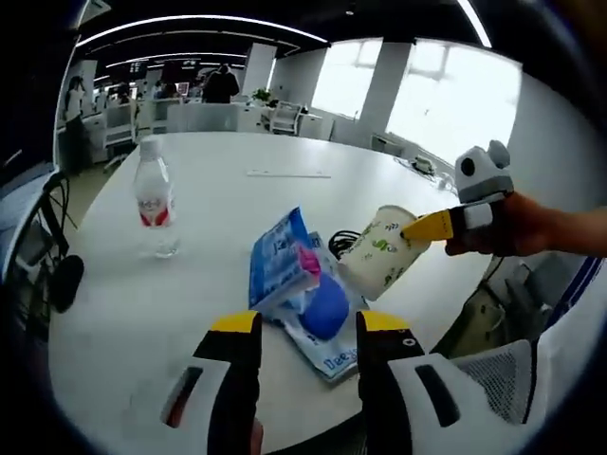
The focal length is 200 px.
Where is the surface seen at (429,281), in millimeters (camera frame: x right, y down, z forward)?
(246, 113, 348)

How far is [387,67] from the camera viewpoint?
2203 mm

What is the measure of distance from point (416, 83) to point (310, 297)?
3.079m

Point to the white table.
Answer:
(218, 171)

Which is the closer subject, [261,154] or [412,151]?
[261,154]

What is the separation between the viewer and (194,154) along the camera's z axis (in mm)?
581

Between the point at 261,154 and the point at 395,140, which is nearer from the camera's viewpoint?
the point at 261,154

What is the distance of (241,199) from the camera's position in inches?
16.59

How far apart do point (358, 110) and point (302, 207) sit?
3.276 m

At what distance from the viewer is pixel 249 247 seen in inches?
12.29

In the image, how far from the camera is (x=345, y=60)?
9.509 feet

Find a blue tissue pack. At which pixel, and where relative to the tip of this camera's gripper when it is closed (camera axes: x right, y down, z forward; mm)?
(285, 261), offset (-26, -10, 101)

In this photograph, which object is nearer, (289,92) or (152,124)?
(152,124)

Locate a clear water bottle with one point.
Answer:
(155, 199)

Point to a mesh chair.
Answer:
[493, 379]

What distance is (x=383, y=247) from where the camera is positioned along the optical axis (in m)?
0.165

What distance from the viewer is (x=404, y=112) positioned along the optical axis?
226.6 centimetres

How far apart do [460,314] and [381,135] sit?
292.2 centimetres

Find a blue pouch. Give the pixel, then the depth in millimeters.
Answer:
(324, 308), 242 millimeters

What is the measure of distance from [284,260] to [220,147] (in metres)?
0.665

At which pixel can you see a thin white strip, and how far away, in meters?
(287, 173), 0.599 meters

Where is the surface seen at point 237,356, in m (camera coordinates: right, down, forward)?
(-0.028, 0.051, 0.063)

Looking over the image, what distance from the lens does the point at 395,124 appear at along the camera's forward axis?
2450 mm
